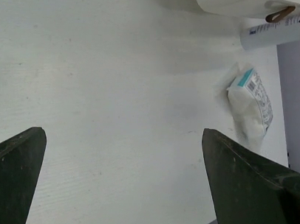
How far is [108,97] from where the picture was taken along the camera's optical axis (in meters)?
0.35

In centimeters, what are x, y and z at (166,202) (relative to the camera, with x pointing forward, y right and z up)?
(41.8, 2.3, -12.9)

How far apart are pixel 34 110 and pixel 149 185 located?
7.39 inches

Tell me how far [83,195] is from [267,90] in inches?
18.95

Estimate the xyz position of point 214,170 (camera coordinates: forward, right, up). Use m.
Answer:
(0.130, 0.028, -0.026)

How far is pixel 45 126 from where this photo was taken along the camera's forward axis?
0.975 feet

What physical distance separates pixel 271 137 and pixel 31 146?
2.004ft

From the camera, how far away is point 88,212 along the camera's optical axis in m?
0.33

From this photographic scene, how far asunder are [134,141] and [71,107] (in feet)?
0.33

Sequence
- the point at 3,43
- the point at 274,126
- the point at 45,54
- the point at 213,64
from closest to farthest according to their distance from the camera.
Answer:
the point at 3,43
the point at 45,54
the point at 213,64
the point at 274,126

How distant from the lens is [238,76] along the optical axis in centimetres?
53.1

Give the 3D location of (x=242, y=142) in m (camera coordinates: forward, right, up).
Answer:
(0.564, 0.174, -0.058)

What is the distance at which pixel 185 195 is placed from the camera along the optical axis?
447mm

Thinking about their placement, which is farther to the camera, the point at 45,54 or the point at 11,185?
the point at 45,54

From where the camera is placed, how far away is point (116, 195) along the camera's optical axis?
1.175 ft

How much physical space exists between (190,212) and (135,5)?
0.32m

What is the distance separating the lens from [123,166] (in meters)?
0.37

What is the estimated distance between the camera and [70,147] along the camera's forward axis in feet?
1.04

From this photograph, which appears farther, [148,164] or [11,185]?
[148,164]

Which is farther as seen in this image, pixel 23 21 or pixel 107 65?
pixel 107 65

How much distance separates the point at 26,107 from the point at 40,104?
1.5 cm

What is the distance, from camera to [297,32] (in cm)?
50.7

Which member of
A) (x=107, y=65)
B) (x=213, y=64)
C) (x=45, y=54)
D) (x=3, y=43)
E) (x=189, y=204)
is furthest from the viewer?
(x=213, y=64)
